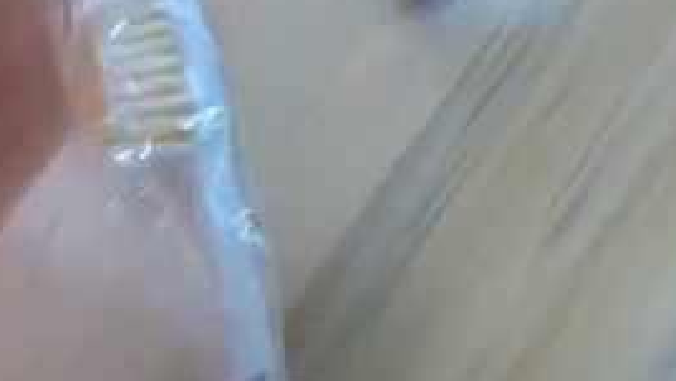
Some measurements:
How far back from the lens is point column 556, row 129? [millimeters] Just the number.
137
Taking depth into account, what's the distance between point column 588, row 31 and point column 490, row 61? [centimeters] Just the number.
1.6
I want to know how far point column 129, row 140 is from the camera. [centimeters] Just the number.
12.6
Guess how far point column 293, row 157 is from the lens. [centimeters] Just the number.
13.0
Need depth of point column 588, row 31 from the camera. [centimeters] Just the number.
14.1
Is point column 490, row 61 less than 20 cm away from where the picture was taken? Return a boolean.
true
